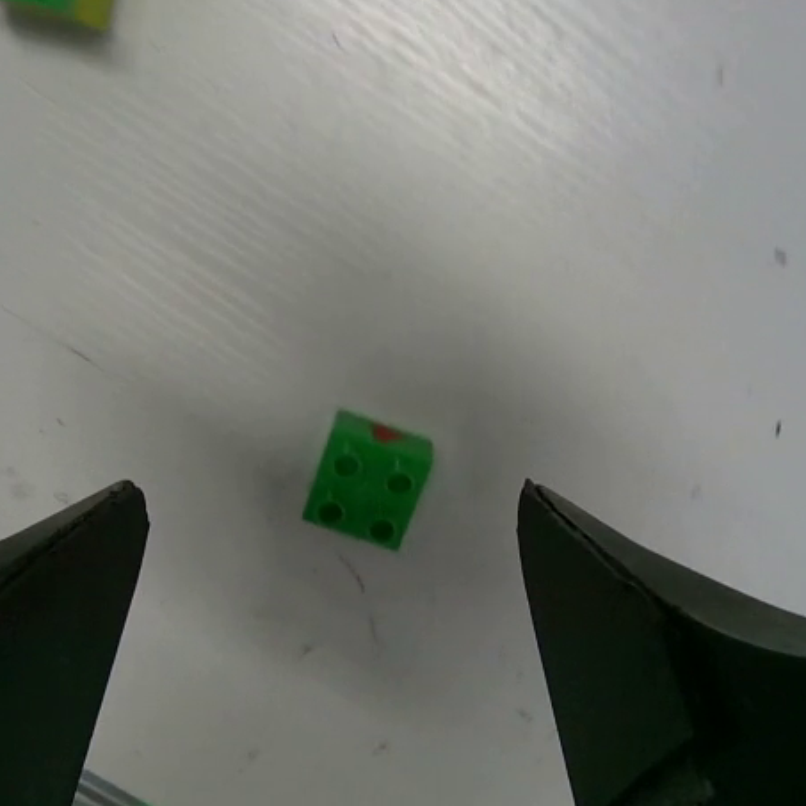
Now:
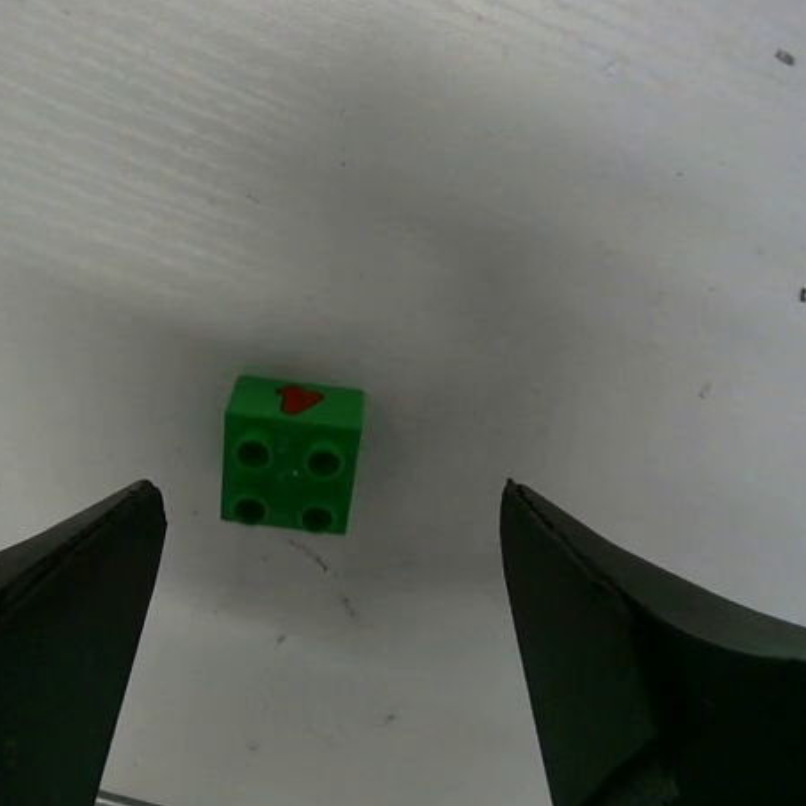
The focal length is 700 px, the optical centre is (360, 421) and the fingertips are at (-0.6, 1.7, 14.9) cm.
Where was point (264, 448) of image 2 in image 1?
[355, 463]
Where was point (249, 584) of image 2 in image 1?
[295, 591]
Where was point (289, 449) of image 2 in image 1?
[374, 467]
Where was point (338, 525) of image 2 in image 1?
[395, 541]
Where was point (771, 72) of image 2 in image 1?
[770, 265]
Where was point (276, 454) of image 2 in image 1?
[364, 469]
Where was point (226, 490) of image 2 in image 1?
[315, 492]
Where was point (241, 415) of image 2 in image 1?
[344, 434]
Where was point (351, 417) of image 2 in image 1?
[423, 453]
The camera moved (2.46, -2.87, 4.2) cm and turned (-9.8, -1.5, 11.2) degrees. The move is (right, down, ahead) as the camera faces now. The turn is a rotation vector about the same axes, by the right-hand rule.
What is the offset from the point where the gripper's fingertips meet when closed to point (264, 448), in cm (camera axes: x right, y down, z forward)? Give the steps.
Match in image 1: (355, 463)
Lens distortion: small
Corrected for the turn = (355, 463) rotated by (9.8, 1.5, -11.2) degrees = (370, 342)
Shift in x = 370 − 264 = 106 px
Pixels from centre = 370 − 360 = 10 px
Depth = (focal length × move right − pixels from centre × move ahead) ÷ shift = (700 × 2.46 − 10 × 4.2) ÷ 106 = (1722 − 42) ÷ 106 = 1680 ÷ 106 = 15.8 cm
Right of the camera = (x − centre x) × depth ÷ focal length = (264 − 360) × 15.8 ÷ 700 = -2.2 cm
Down from the camera = (y − centre y) × depth ÷ focal length = (448 − 421) × 15.8 ÷ 700 = 0.6 cm
From the fingertips = (right, down, depth) − fingertips = (-2.2, 0.6, 15.8) − (-0.6, 1.7, 14.9) = (-1.6, -1.1, 0.9) cm
Between the fingers? maybe
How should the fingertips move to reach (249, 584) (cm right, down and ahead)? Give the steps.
Match in image 1: (295, 591)
Lens distortion: small
Corrected for the turn = (295, 591) rotated by (9.8, 1.5, -11.2) degrees = (337, 476)
Shift in y = 476 − 584 = -108 px
Pixels from centre = 476 − 421 = 55 px
Depth = (focal length × move down − pixels from centre × move ahead) ÷ shift = (700 × (-2.87) − 55 × 4.2) ÷ (-108) = (-2009 − 231) ÷ (-108) = -2240 ÷ (-108) = 20.7 cm
Right of the camera = (x − centre x) × depth ÷ focal length = (249 − 360) × 20.7 ÷ 700 = -3.3 cm
Down from the camera = (y − centre y) × depth ÷ focal length = (584 − 421) × 20.7 ÷ 700 = 4.8 cm
From the fingertips = (right, down, depth) − fingertips = (-3.3, 4.8, 20.7) − (-0.6, 1.7, 14.9) = (-2.7, 3.1, 5.8) cm
Between the fingers? no
